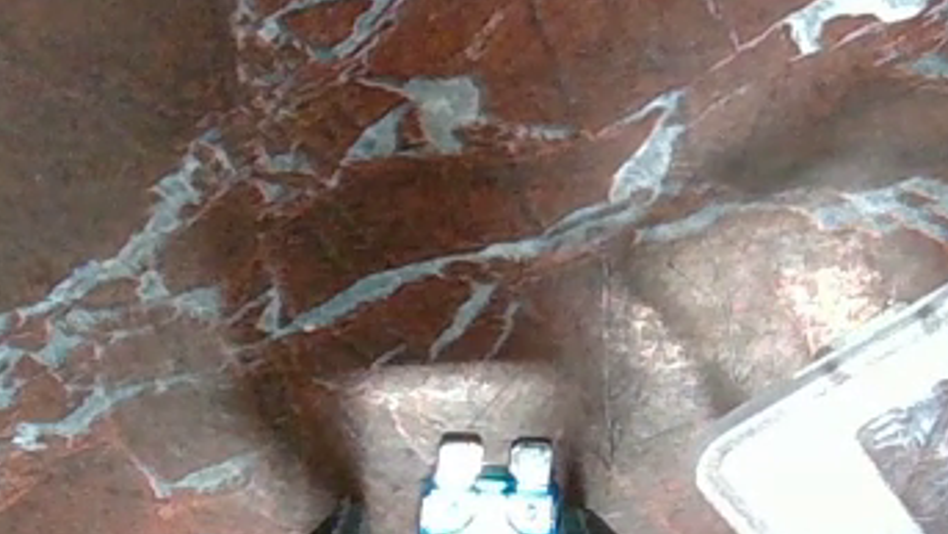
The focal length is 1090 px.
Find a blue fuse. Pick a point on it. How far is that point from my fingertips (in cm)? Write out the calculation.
Where the fingertips would meet: pixel (422, 519), depth ~ 15.0 cm
Blue fuse: pixel (485, 516), depth ~ 14.7 cm
Ahead = object depth - fingertip depth = 14.7 - 15.0 = -0.3 cm
Right of the fingertips ~ 0.9 cm
Down from the fingertips ~ -0.1 cm
Distance = sqrt(ahead**2 + right**2 + down**2) = sqrt((-0.3)**2 + 0.9**2 + (-0.1)**2) = 1.0 cm
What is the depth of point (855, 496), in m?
0.12
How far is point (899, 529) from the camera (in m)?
0.12
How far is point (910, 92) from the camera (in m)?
0.11
